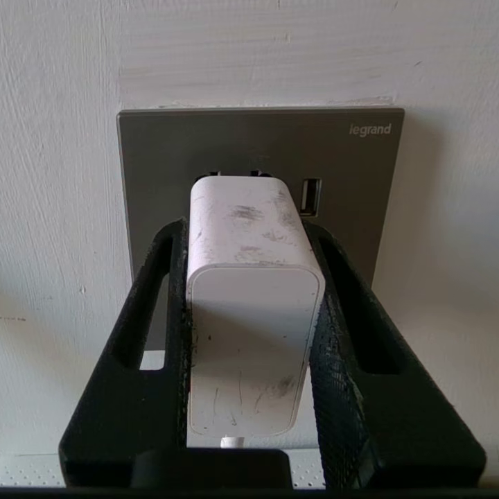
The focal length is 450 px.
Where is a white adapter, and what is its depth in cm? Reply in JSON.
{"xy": [254, 281], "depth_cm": 9.6}
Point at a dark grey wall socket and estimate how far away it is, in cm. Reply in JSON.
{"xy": [322, 147], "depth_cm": 14.8}
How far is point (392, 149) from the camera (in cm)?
14.9
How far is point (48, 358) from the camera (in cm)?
19.3
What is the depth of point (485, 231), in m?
0.174
